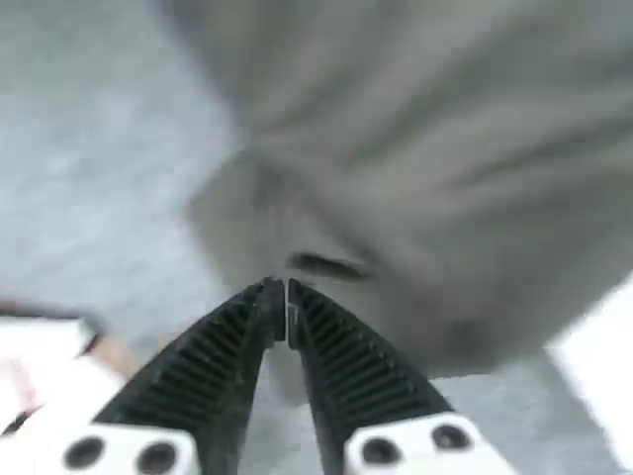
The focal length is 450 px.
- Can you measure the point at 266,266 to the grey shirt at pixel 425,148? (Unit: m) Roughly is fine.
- Around 0.08 m
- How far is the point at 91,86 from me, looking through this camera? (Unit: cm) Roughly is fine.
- Around 16 cm
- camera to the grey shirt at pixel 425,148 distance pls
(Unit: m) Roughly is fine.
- Around 0.17 m
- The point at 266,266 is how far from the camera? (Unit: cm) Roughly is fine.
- Around 19 cm
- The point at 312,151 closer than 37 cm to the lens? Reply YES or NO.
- YES
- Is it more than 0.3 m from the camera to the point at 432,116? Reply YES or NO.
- NO
